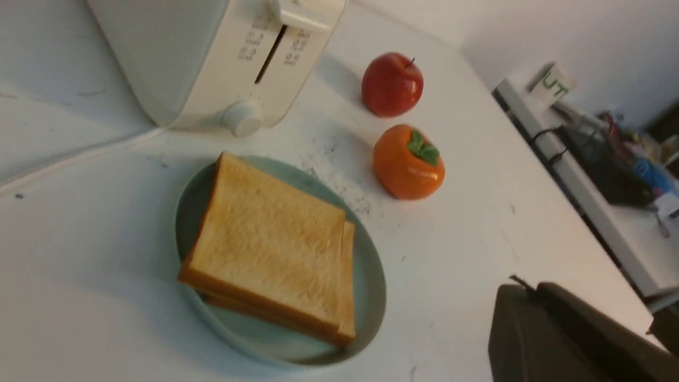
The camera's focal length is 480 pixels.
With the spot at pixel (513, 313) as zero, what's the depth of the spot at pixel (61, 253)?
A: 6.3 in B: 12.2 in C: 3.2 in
A: 6.3 in
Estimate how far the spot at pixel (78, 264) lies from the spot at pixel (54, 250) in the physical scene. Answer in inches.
0.6 in
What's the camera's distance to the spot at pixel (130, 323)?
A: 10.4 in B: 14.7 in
A: 10.4 in
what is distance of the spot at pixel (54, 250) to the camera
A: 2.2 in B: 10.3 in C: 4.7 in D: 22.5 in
B: 10.3 in
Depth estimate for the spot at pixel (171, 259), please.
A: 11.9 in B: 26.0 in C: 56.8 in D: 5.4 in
A: 11.9 in
